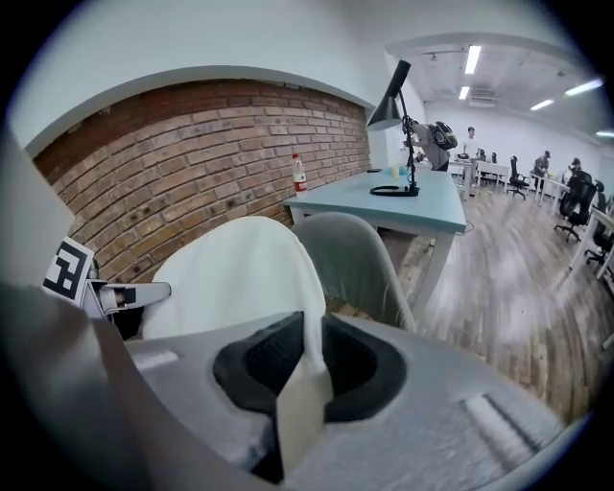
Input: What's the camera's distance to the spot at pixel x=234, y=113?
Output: I'd say 49.7 centimetres.
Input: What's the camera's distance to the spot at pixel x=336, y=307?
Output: I'd say 98.4 centimetres.
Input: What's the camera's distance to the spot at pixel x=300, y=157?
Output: I'd say 81.7 centimetres.
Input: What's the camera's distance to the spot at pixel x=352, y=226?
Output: I'd say 33.7 centimetres.
